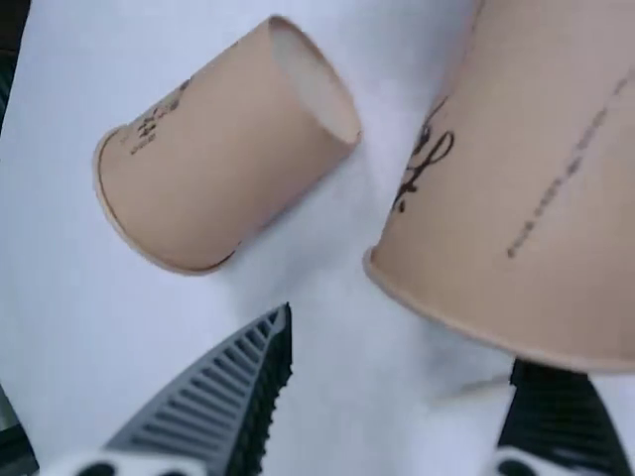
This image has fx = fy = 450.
the spot at <539, 90> camera range (centimetres) = 8.2
the spot at <529, 185> z-depth (centimetres) = 8.4
the spot at <210, 213> z distance from camera (centimetres) = 16.4
